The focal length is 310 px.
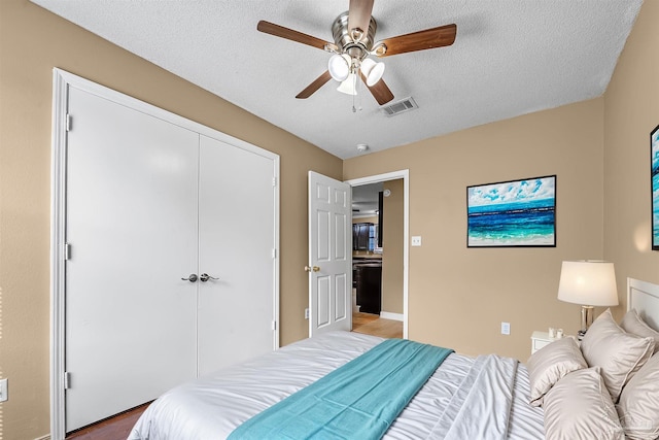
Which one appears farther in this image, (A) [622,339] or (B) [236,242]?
(B) [236,242]

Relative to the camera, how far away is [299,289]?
11.9 feet

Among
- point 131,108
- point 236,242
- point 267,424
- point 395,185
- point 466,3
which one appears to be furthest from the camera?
point 395,185

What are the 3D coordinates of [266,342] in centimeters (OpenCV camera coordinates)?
(-64, 124, 317)

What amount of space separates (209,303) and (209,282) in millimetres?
174

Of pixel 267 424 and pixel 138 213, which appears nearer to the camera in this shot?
pixel 267 424

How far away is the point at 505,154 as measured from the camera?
3.19 meters

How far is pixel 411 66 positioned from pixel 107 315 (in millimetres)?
2701

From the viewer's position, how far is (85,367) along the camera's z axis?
1948 mm

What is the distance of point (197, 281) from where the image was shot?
2.58 meters

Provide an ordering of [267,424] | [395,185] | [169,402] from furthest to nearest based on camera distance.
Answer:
[395,185], [169,402], [267,424]

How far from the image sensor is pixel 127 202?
216 cm

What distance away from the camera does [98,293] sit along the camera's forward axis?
2.01m

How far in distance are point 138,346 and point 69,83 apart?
5.80 feet

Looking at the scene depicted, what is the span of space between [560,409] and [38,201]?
2.65m

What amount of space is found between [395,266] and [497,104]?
316 cm

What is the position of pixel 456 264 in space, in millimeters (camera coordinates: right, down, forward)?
(1398, 487, 3436)

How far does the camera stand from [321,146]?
4.04 m

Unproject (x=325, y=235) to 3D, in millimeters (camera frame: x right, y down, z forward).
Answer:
(-44, 189, 3832)

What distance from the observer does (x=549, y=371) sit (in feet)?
4.19

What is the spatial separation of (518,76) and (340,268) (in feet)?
9.07

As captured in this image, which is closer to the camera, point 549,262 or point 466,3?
point 466,3

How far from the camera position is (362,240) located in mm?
8586
